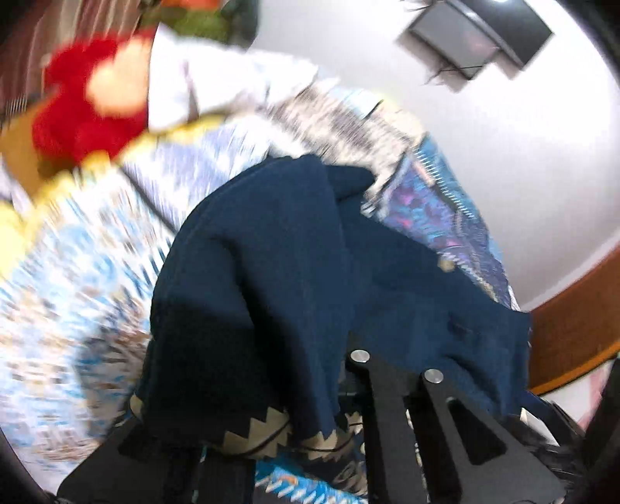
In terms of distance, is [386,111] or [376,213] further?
[386,111]

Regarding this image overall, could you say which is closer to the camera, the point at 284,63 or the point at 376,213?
the point at 376,213

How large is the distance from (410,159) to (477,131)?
96.2cm

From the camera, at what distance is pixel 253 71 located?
1.156ft

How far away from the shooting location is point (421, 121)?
3.443 feet

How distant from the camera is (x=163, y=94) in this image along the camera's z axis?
22.3 centimetres

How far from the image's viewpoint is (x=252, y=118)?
0.942ft

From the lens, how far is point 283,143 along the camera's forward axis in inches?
11.54

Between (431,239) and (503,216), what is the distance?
1328 mm

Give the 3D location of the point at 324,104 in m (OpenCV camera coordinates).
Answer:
(0.023, -0.259, 0.371)

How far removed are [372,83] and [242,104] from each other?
3.443ft

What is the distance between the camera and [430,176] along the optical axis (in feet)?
1.565

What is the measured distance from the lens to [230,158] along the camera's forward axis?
0.740 ft

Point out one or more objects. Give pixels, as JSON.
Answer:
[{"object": "garment", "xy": [279, 252]}, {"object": "screen", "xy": [476, 35]}]

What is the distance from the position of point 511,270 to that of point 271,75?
6.519 ft

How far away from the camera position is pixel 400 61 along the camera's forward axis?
34.23 inches

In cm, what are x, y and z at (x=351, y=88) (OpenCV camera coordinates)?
(9.5, -38.6, 47.3)

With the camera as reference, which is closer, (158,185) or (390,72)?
(158,185)
